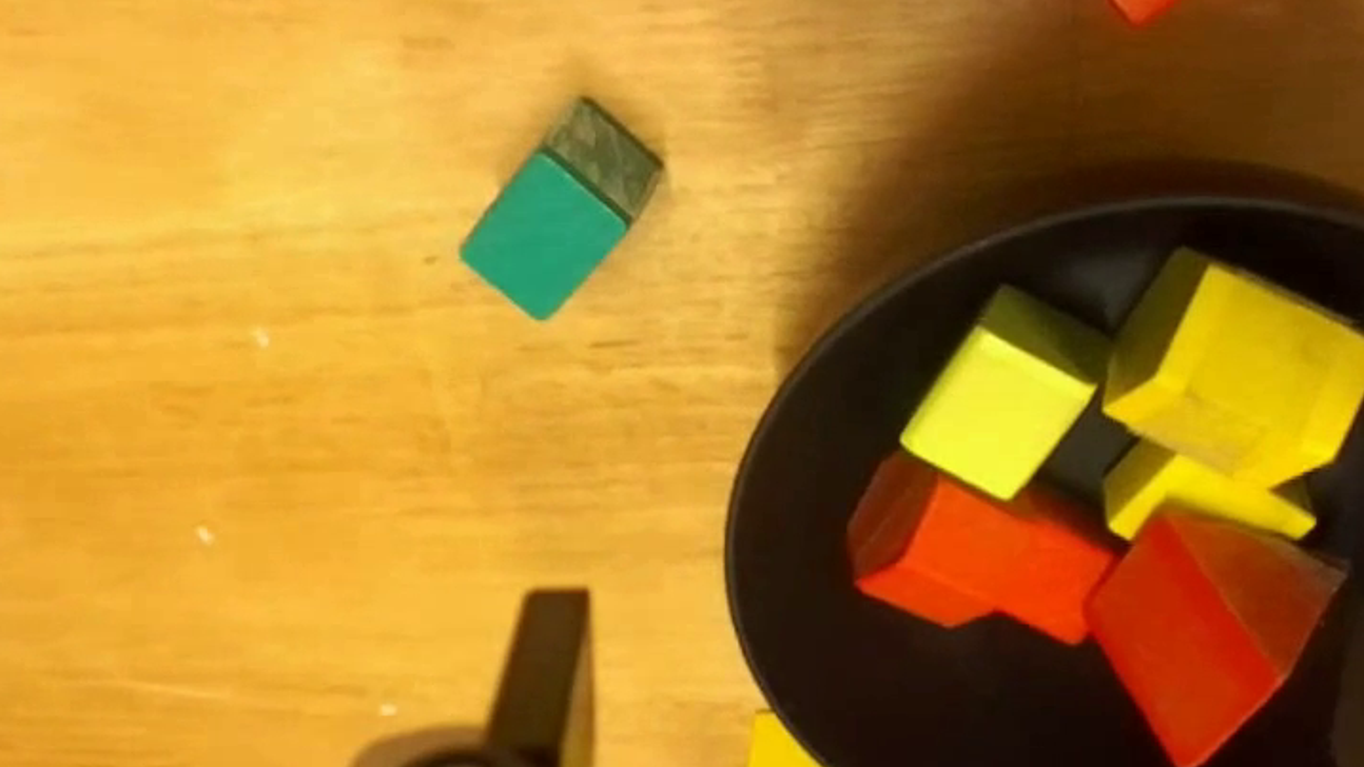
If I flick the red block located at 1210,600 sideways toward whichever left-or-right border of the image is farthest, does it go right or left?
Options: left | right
left

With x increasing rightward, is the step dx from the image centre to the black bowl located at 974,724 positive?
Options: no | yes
yes

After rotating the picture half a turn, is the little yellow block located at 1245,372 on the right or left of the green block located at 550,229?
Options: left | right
left

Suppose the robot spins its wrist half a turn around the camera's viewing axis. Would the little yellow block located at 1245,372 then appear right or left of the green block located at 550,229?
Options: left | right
left

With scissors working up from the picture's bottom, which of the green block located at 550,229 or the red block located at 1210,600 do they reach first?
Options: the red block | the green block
the red block

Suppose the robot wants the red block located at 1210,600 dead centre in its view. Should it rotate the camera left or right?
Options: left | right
right

